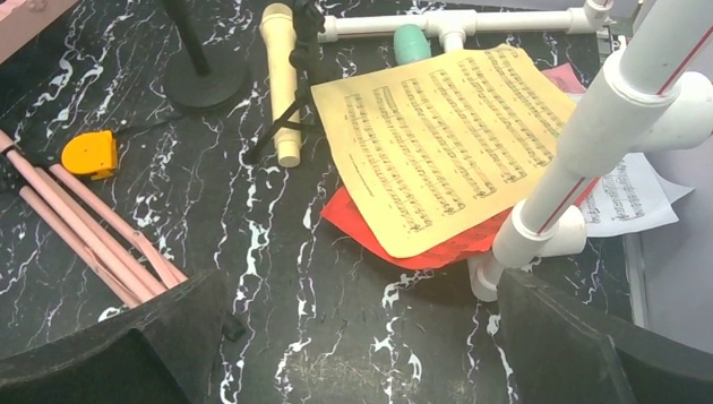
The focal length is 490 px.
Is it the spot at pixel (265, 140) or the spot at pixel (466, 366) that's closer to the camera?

Closer: the spot at pixel (466, 366)

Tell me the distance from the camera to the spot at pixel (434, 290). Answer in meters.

Around 0.503 meters.

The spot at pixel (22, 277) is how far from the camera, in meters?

Around 0.524 meters.

